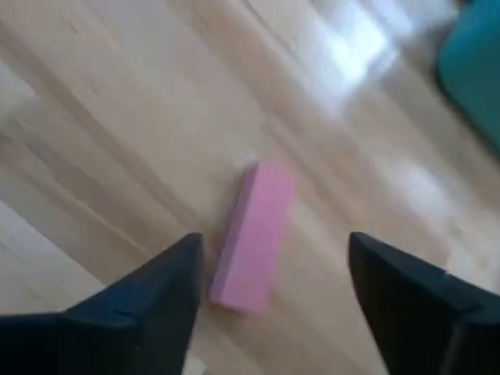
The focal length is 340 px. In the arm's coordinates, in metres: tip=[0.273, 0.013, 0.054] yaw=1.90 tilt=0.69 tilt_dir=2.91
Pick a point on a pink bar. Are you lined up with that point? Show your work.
Pink bar: pixel (243, 279)
Spot straight below the gripper: (212, 251)
Error right in the picture ~ 0.013 m
Error up in the picture ~ -0.013 m
Picture right, in the arm's axes = (cos(yaw), sin(yaw)) = (cos(1.90), sin(1.90)) = (-0.323, 0.946)
Picture up, in the arm's axes = (-sin(yaw), cos(yaw)) = (-0.946, -0.323)
Move = error right * picture right + error up * picture up = 0.013 * (-0.323, 0.946) + (-0.013) * (-0.946, -0.323) = (0.008, 0.016) m
New position = tip + move = (0.273, 0.013) + (0.008, 0.016) = (0.281, 0.029) m
Length of the move = sqrt(0.008**2 + 0.016**2) = 0.018 m
Lined up (within 0.02 m)? 0.018 < 0.02, so yes
